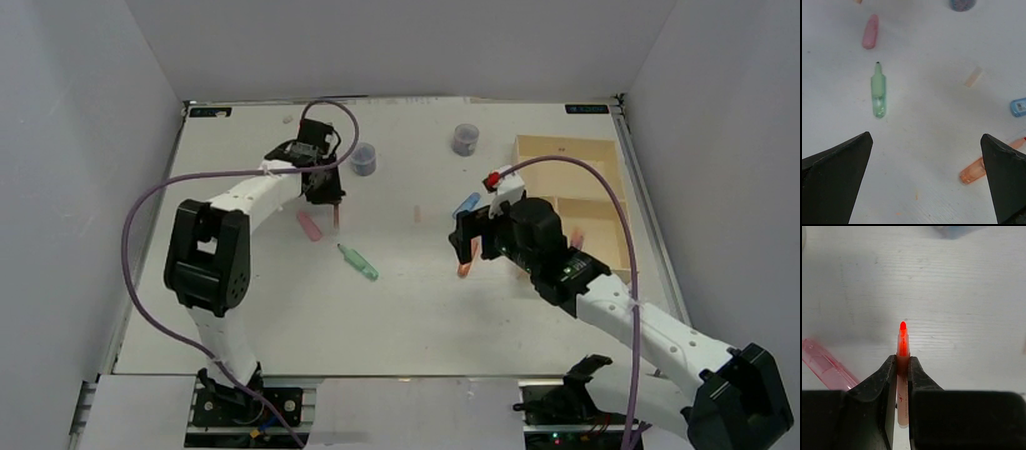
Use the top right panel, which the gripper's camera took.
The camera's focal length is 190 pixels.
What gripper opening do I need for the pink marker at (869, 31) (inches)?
About 1.1 in
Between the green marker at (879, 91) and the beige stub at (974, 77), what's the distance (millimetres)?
About 175 mm
